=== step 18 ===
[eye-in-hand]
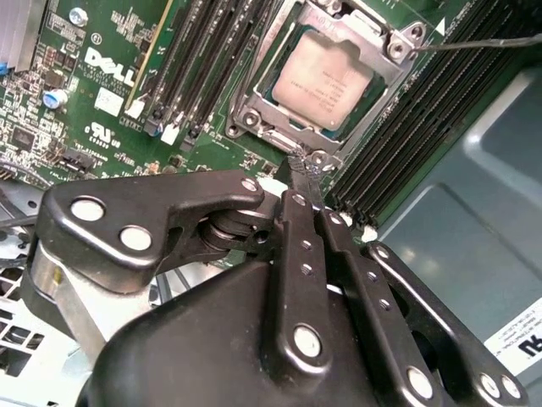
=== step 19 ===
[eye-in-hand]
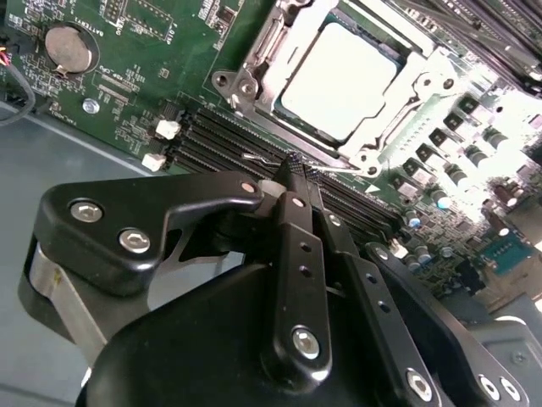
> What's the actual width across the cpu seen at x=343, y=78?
about 0.043 m
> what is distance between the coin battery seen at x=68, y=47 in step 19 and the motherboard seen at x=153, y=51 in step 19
about 0.037 m
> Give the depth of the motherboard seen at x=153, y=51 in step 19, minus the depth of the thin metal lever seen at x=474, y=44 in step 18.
0.021 m
